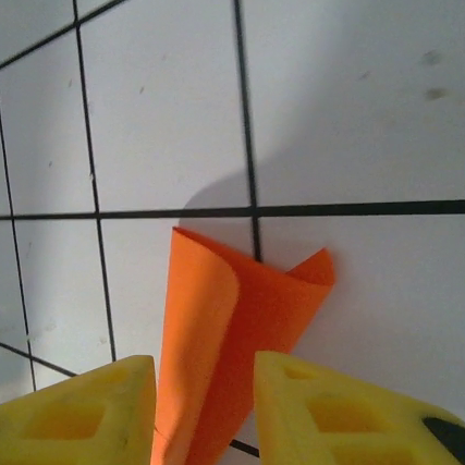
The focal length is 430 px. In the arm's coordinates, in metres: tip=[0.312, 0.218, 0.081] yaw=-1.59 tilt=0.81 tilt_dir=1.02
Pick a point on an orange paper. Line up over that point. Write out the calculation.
Orange paper: pixel (231, 308)
Going straight down, the gripper lands at: (341, 303)
Gap right in the image ≈ -0.038 m
Gap up in the image ≈ -0.006 m
Image right, in the arm's axes = (cos(yaw), sin(yaw)) = (cos(-1.59), sin(-1.59)) = (-0.019, -1.000)
Image up, in the arm's axes = (-sin(yaw), cos(yaw)) = (1.000, -0.019)
Move = gap right × image right + gap up × image up = -0.038 × (-0.019, -1.000) + (-0.006) × (1.000, -0.019) = (-0.005, 0.038) m
Target = tip + move = (0.312, 0.218) + (-0.005, 0.038) = (0.307, 0.256) m
Distance to move = √((-0.005)² + 0.038²) = 0.038 m
Lined up already (within 0.02 m)? 0.038 ≥ 0.02, so no
